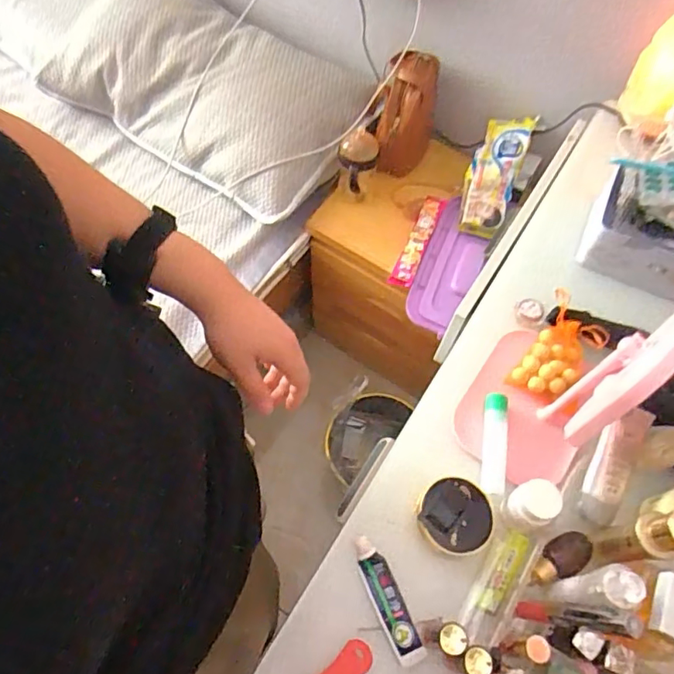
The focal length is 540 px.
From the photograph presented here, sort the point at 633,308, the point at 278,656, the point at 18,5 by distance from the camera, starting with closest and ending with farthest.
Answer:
the point at 278,656 < the point at 633,308 < the point at 18,5

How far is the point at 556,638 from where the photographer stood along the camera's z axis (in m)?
0.463

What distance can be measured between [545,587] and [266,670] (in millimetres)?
265

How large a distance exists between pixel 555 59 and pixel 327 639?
1.009m

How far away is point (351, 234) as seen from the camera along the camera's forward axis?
1.042m

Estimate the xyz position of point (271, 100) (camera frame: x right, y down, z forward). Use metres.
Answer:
(-0.123, -0.442, 0.990)

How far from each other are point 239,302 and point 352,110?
0.689 meters

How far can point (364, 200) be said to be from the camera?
1.066 m

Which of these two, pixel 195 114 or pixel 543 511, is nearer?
pixel 543 511

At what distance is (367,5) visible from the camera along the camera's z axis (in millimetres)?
982

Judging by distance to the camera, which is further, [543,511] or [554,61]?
[554,61]

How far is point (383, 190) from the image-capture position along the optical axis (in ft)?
3.496

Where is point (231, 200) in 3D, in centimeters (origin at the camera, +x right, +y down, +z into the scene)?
(-20.7, -27.0, 104.6)

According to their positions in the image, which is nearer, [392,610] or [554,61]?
[392,610]

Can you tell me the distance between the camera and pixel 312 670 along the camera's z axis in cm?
48.4

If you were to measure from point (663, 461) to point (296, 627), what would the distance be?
1.296ft

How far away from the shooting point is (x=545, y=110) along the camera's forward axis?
1.044 meters

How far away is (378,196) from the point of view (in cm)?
106.7

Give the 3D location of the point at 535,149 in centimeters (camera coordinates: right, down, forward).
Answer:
(38.2, -36.1, 102.3)

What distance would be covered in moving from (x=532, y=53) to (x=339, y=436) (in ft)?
2.705

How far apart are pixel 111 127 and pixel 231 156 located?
0.308 meters

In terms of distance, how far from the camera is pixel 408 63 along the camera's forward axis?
972 millimetres

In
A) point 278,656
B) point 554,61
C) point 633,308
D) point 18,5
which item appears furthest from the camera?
point 18,5
